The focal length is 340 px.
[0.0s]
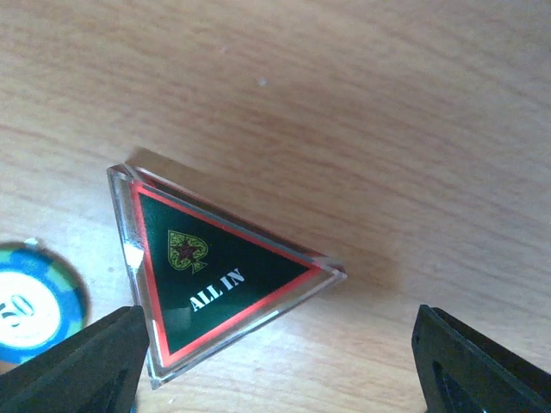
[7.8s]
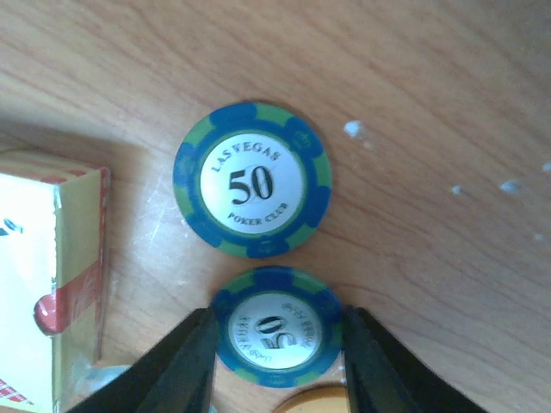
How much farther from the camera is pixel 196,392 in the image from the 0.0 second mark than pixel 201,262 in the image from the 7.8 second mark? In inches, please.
0.8 inches

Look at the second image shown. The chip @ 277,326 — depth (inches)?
3.8 inches

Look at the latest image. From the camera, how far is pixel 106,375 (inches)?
4.2 inches

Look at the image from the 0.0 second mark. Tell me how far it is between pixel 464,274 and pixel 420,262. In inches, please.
0.6 inches

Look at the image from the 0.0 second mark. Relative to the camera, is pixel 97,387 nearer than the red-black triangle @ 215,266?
yes

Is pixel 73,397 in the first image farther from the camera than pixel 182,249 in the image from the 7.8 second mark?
no

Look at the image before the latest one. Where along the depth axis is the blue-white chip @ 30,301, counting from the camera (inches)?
4.0 inches

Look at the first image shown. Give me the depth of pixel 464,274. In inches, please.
4.1 inches

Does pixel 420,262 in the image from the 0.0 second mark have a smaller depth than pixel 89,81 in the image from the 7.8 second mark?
no

